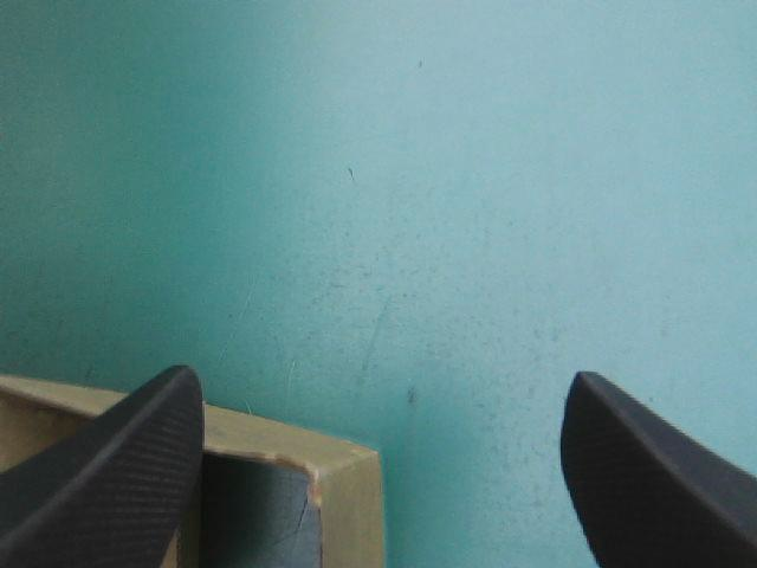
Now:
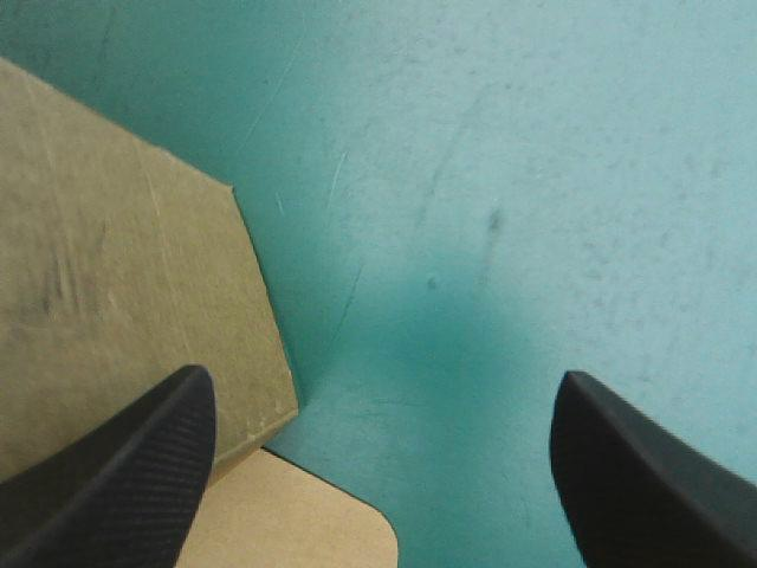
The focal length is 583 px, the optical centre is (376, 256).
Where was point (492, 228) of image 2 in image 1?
[410, 401]
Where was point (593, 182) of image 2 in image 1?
[473, 356]
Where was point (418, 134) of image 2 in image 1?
[345, 339]
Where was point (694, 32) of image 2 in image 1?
[520, 243]
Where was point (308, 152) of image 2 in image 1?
[267, 364]
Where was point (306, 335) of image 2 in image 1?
[283, 510]
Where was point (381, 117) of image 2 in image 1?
[317, 331]
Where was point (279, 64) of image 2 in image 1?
[238, 303]
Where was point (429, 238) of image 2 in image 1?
[365, 415]
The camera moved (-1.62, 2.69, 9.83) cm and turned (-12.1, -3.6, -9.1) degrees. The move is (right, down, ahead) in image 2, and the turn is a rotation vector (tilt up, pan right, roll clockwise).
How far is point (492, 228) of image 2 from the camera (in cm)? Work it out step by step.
Match in image 1: (410, 401)
Lens distortion: small
With the camera's turn undone = (410, 401) rotated by (12.1, 3.6, 9.1) degrees = (432, 282)
Disparity in x = 432 - 492 = -60 px
Pixels from centre = 432 - 376 = 56 px
Depth = (focal length * move right - pixels from centre * move ahead) / disparity = (583 * (-1.62) - 56 * 9.83) / (-60) = (-944.46 - 550.48) / (-60) = -1494.94 / (-60) = 24.9 cm
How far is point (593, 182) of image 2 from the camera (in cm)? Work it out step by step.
Match in image 1: (473, 356)
Lens distortion: small
With the camera's turn undone = (473, 356) rotated by (12.1, 3.6, 9.1) degrees = (502, 250)
Disparity in x = 502 - 593 = -91 px
Pixels from centre = 502 - 376 = 126 px
Depth = (focal length * move right - pixels from centre * move ahead) / disparity = (583 * (-1.62) - 126 * 9.83) / (-91) = (-944.46 - 1238.58) / (-91) = -2183.04 / (-91) = 24.0 cm
